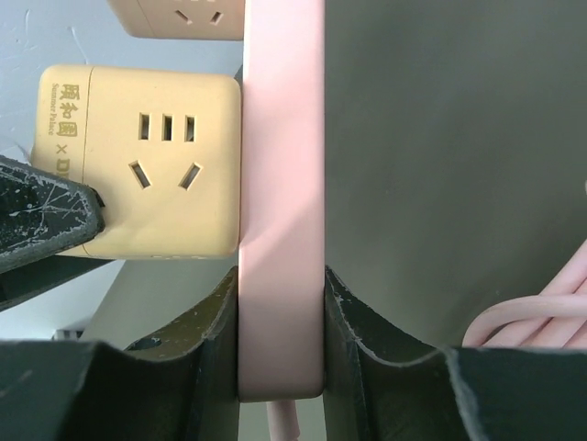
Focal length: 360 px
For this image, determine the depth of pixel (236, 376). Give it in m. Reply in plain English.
The camera's distance to pixel (236, 376) comes out to 0.088 metres.
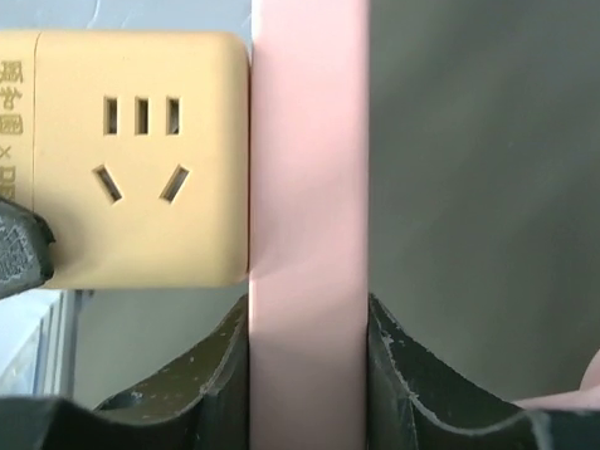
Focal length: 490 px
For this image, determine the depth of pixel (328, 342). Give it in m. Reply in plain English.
The camera's distance to pixel (328, 342) comes out to 0.108 metres.
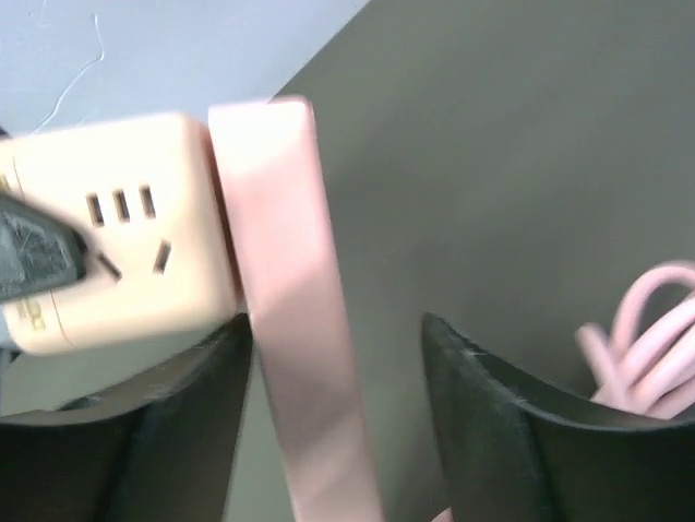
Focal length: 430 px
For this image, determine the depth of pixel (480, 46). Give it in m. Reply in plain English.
The camera's distance to pixel (480, 46) comes out to 0.300 metres.
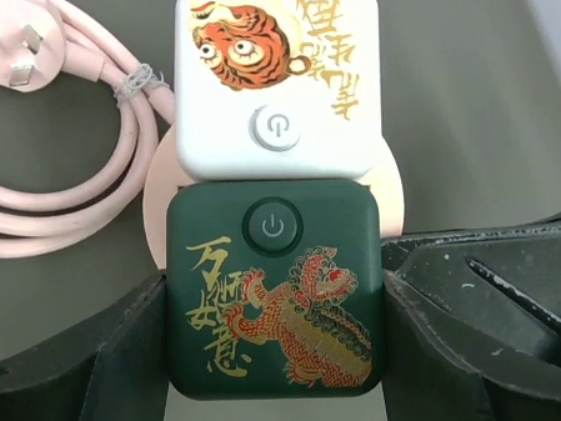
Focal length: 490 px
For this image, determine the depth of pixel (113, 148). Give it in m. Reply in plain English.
The camera's distance to pixel (113, 148) comes out to 0.208 metres.
